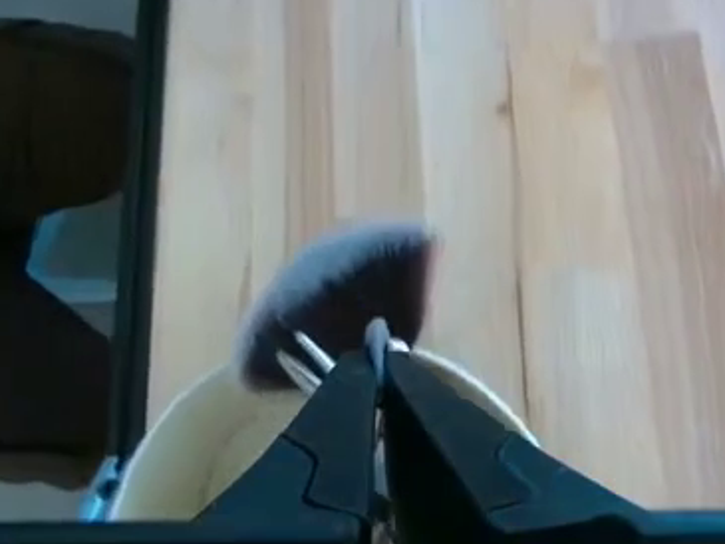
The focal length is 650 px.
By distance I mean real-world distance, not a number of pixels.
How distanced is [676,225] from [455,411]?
0.823 ft

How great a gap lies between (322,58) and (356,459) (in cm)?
31.0

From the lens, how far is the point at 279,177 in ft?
1.095

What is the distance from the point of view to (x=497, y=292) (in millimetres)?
300

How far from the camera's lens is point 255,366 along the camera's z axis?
7.64 inches

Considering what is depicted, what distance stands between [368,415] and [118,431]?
268mm

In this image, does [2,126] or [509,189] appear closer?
[509,189]

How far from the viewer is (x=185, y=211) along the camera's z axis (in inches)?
13.31

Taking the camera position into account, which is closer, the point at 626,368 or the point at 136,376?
the point at 626,368

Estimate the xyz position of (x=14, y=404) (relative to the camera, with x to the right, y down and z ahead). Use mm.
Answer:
(-307, 117, 552)

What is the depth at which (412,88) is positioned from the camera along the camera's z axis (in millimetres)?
334

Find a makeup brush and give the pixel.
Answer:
[376,338]

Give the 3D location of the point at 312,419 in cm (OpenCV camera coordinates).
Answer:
(-0.6, 1.8, 7.9)

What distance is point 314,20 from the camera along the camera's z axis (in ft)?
1.162

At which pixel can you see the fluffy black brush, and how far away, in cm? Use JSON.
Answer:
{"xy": [340, 290], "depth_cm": 18.6}

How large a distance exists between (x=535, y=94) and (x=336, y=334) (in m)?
0.192

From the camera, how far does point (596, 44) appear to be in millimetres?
323

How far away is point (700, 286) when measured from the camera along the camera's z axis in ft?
0.939
